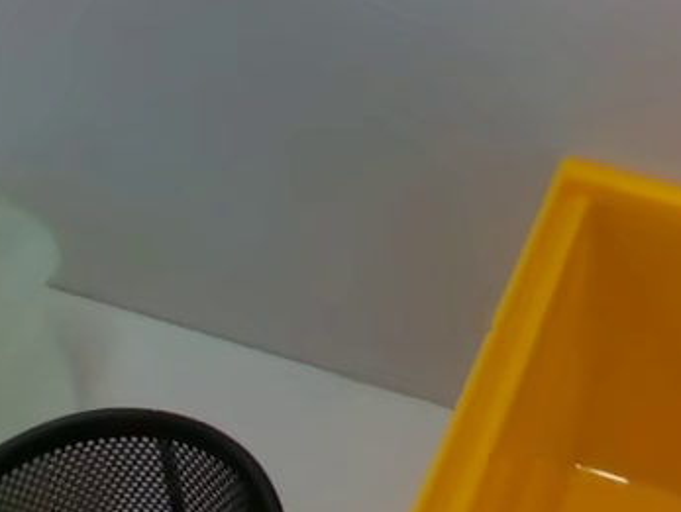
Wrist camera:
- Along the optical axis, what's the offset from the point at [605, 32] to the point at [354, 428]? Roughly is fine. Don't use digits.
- Five inches
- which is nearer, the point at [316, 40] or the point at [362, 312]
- The point at [316, 40]
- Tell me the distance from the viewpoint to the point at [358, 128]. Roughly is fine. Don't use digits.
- Thirteen inches
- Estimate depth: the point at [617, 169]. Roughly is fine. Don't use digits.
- Twelve inches
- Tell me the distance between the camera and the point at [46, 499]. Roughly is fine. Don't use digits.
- Eleven inches
